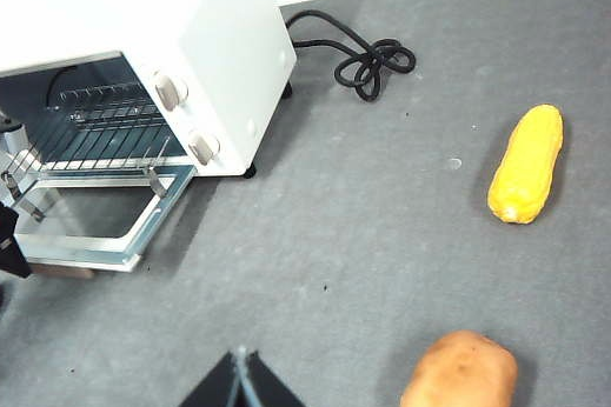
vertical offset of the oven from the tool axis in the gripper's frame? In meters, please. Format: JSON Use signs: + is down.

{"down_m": -0.075}

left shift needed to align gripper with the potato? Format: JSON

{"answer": false}

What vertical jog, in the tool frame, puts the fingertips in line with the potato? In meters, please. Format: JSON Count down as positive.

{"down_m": 0.129}

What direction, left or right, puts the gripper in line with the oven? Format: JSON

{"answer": "left"}

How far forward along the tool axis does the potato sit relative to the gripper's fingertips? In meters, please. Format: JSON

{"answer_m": 0.173}

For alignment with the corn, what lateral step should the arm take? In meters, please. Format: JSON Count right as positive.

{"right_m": 0.237}

